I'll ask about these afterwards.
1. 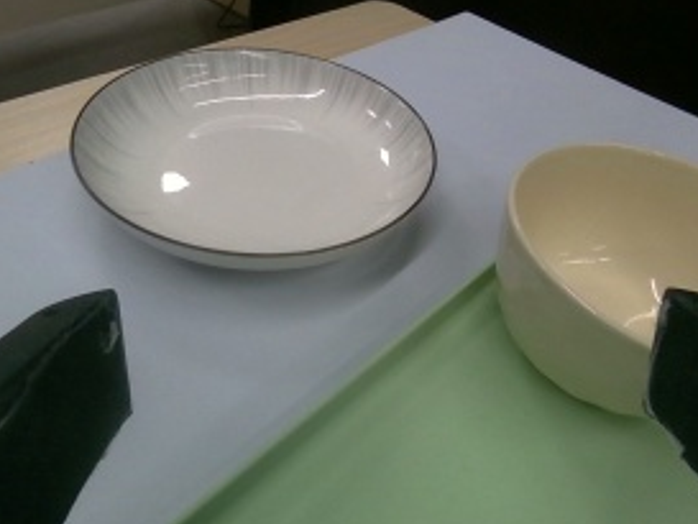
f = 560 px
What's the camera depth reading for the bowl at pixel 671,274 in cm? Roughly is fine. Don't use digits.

Twenty-five centimetres.

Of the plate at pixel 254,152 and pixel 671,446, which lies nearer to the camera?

Pixel 671,446.

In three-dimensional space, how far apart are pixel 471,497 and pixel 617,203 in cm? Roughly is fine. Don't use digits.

Fifteen centimetres.

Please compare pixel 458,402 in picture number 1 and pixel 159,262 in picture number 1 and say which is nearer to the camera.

Pixel 458,402 in picture number 1.

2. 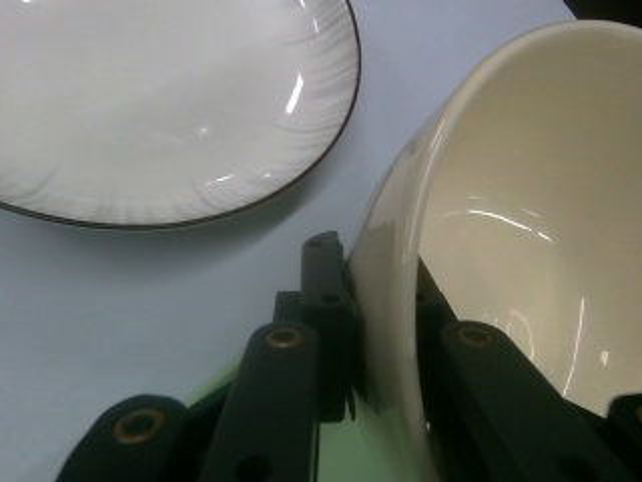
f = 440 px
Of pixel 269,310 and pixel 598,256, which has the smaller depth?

Pixel 598,256.

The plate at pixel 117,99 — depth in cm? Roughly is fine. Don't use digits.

Sixteen centimetres.

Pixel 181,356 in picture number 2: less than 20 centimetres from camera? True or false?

True.

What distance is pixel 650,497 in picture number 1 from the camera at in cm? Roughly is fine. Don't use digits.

Twenty centimetres.

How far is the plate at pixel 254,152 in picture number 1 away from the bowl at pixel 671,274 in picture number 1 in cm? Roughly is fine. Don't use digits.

Twenty-one centimetres.

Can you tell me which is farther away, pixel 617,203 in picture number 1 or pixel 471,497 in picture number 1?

Pixel 617,203 in picture number 1.

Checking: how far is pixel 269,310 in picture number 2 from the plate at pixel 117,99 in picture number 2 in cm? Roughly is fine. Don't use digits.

Ten centimetres.

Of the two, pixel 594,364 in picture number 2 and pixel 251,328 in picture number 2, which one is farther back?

Pixel 251,328 in picture number 2.

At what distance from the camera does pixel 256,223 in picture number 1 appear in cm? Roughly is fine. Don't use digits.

Twenty-seven centimetres.

